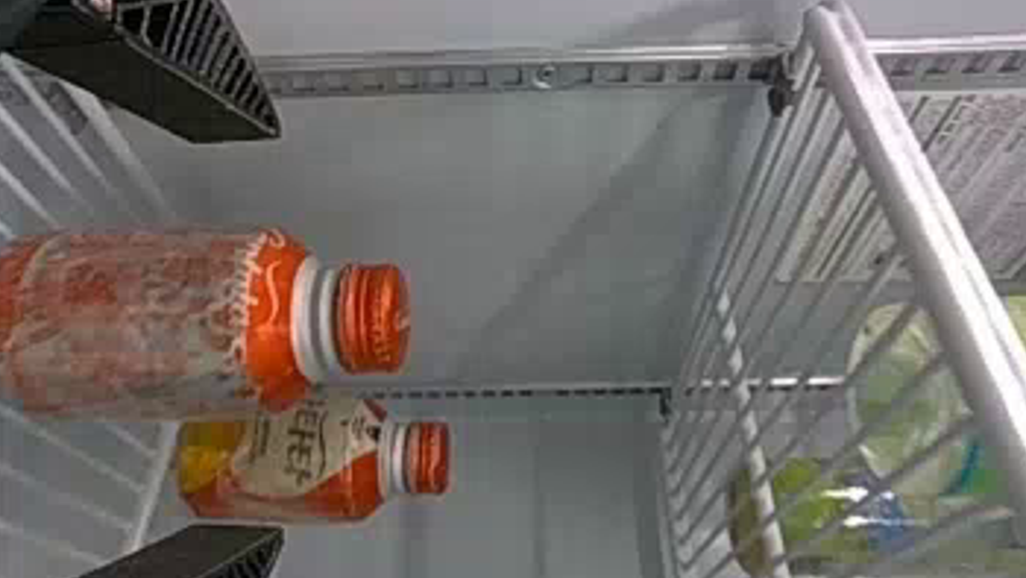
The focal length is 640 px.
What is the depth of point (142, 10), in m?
0.120
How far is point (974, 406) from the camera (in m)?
0.133
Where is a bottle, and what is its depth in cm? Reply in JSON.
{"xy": [309, 465], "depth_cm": 30.0}
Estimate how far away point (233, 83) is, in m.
0.148
